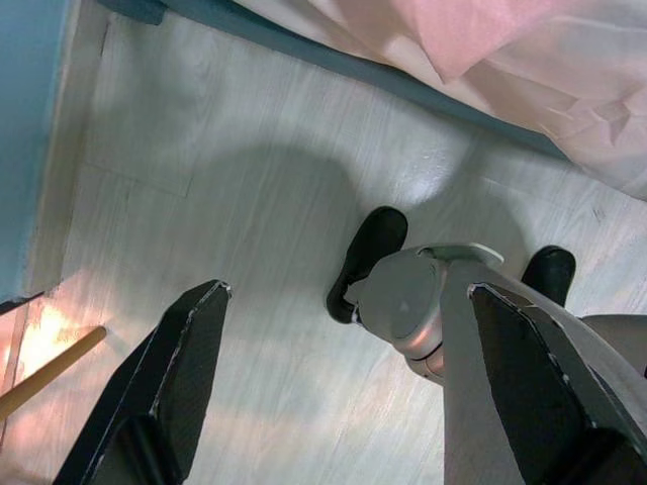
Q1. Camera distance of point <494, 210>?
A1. ~62.1 centimeters.

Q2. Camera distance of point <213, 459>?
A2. ~72.9 centimeters.

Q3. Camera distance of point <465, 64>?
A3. ~18.5 centimeters.

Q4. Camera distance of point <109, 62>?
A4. ~60.4 centimeters.

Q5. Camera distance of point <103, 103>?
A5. ~61.4 centimeters.

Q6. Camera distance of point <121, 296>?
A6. ~67.8 centimeters.

